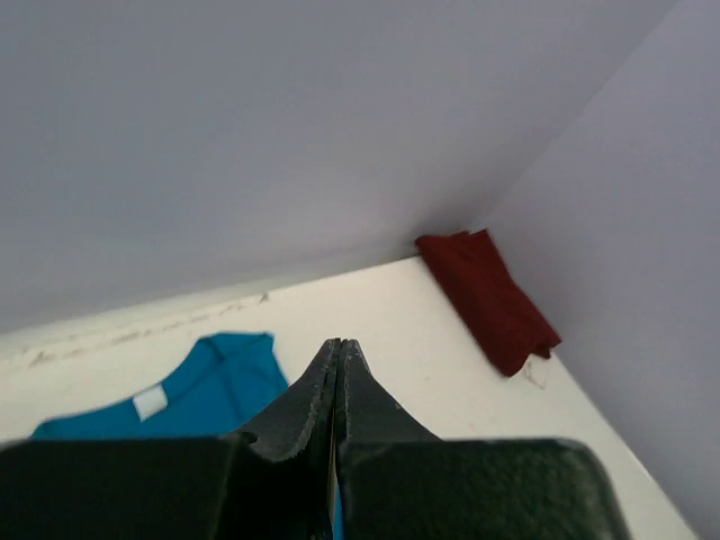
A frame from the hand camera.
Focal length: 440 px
Please compute the straight-line distance between point (x=534, y=311) and point (x=489, y=209).
a. 8.0 inches
b. 5.5 inches
a
In three-dimensional space, how far apart are point (x=176, y=352) and point (x=394, y=109)?
a. 13.1 inches
b. 6.0 inches
a
Please report the distance between the lens and point (x=176, y=352).
a. 34.7 inches
b. 18.0 inches
c. 67.2 inches
b
Is it the case that point (x=534, y=311) lies farther from the camera than point (x=27, y=333)?
a. Yes
b. No
a
Is point (x=98, y=330) set back farther from the camera than point (x=546, y=397)?
a. Yes
b. No
b
